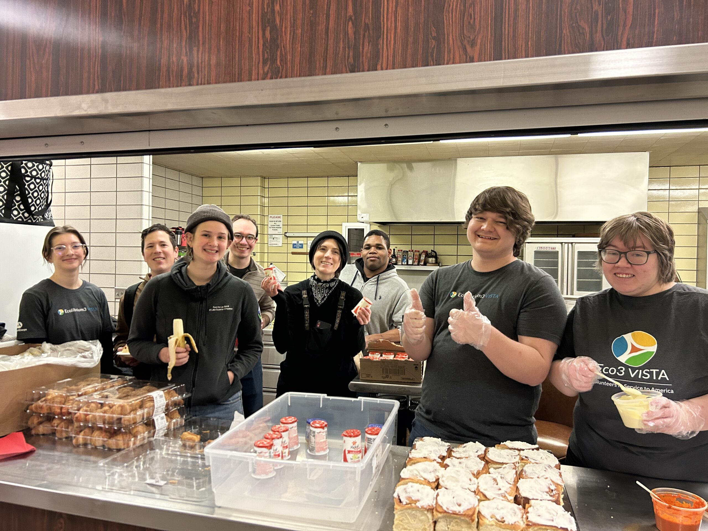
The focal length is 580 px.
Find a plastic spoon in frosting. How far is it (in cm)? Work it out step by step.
Position in the image: (620, 386)
Opposite edges: (595, 371), (639, 395)
Apparent size = √((639 - 595)² + (395 - 371)²) = 50 px
Real size ≈ 12.6 cm
Depth = focal length × real size / apparent size = 580 × 12.6 / 50 = 146.2 cm
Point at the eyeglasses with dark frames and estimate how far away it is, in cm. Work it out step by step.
Position in the image: (627, 254)
Opposite edges: (600, 255), (655, 252)
Apparent size = √((655 - 600)² + (255 - 252)²) = 55 px
Real size ≈ 14.5 cm
Depth = focal length × real size / apparent size = 580 × 14.5 / 55 = 152.9 cm
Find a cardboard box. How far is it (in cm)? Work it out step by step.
Position in the image: (389, 366)
Opposite edges: (359, 360), (422, 372)
Apparent size = √((422 - 359)² + (372 - 360)²) = 64 px
Real size ≈ 29.1 cm
Depth = focal length × real size / apparent size = 580 × 29.1 / 64 = 263.7 cm
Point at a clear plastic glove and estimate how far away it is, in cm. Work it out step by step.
Position in the image: (469, 324)
Opposite edges: (464, 294), (479, 348)
Apparent size = √((479 - 464)² + (348 - 294)²) = 56 px
Real size ≈ 14.9 cm
Depth = focal length × real size / apparent size = 580 × 14.9 / 56 = 154.3 cm
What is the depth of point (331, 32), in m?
1.391
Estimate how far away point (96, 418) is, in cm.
165.6
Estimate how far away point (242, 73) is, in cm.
145.1
